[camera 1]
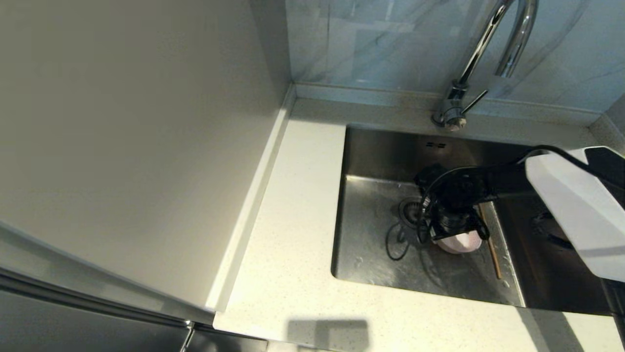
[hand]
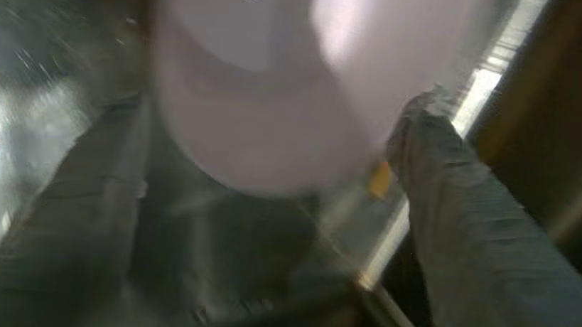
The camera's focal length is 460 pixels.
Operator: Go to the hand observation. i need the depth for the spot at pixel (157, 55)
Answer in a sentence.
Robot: Relative to the camera, the spot at pixel (157, 55) sits at a depth of 0.177 m.
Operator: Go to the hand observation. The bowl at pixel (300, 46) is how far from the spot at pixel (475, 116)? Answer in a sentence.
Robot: The segment joining the spot at pixel (475, 116) and the bowl at pixel (300, 46) has a length of 0.137 m.
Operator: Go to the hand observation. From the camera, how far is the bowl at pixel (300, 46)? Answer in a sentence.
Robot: The bowl at pixel (300, 46) is at a depth of 0.204 m.
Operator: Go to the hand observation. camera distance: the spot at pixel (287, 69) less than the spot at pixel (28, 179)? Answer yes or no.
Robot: no
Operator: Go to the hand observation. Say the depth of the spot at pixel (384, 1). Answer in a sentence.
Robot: The distance between the lens and the spot at pixel (384, 1) is 0.214 m.
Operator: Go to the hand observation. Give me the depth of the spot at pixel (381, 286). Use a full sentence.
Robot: The distance from the camera to the spot at pixel (381, 286) comes out to 0.345 m.
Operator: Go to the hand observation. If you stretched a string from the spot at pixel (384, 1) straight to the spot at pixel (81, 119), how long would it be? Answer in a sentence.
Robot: In the real scene, the spot at pixel (384, 1) and the spot at pixel (81, 119) are separated by 0.144 m, point to point.
